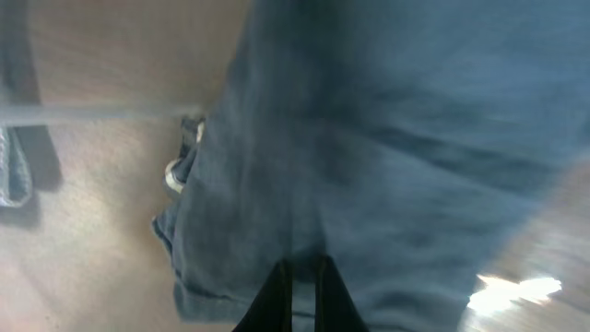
**Question:** What's the z-distance of the blue jeans at pixel column 415, row 138 from the camera, in inches?
**Answer:** 4.9

**Question:** Between the spot at column 499, row 89 and the spot at column 101, row 273, which is at greater depth?
**Answer:** spot at column 101, row 273

**Question:** What depth would a depth sensor at the camera report for the spot at column 171, row 316, in inches?
**Answer:** 8.2

**Question:** Roughly how far is the spot at column 491, row 273 from the blue jeans at pixel column 415, row 138 in the actual scene, in inches?
**Answer:** 3.0

**Question:** Which one is farther, camera-wise: the spot at column 582, row 116 or the spot at column 491, row 273?
**Answer:** spot at column 491, row 273

**Question:** Please report the distance between the lens and the spot at column 397, row 108. Answer in inches.
**Answer:** 4.8

**Question:** Could you estimate how far the spot at column 328, row 49 is from the camera, in inches?
**Answer:** 4.8

